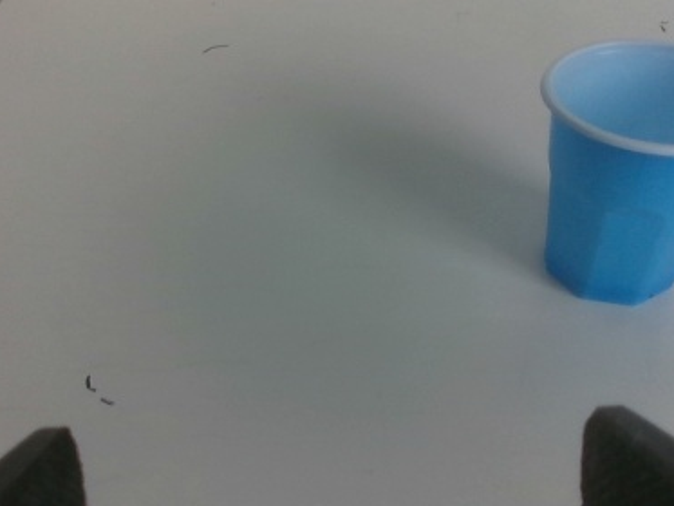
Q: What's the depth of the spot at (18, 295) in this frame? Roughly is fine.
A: About 33 centimetres.
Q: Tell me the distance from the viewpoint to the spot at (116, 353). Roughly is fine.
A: About 30 centimetres.
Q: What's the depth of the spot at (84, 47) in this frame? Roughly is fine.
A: About 49 centimetres.
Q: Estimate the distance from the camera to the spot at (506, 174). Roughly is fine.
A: About 38 centimetres.
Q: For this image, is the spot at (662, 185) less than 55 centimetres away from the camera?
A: Yes.
